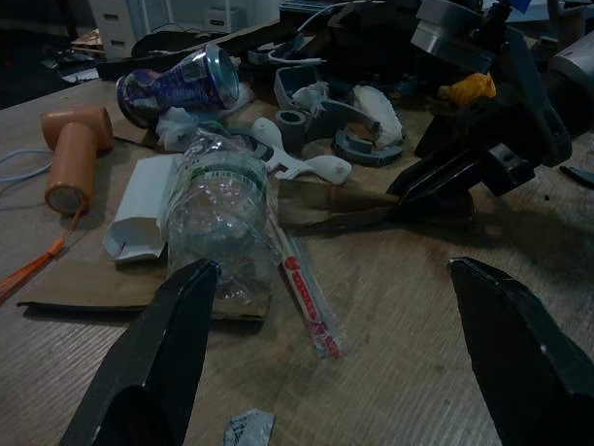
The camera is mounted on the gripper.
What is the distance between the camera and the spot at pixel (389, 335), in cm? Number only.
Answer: 21.1
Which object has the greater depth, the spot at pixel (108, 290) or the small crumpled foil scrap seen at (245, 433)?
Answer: spot at pixel (108, 290)
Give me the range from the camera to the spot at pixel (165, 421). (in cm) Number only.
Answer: 7.1
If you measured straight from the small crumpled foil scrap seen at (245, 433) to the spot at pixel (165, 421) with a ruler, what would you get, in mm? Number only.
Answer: 120
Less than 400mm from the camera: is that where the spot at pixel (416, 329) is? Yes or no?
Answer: Yes.
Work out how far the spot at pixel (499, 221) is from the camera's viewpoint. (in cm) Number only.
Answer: 28.1
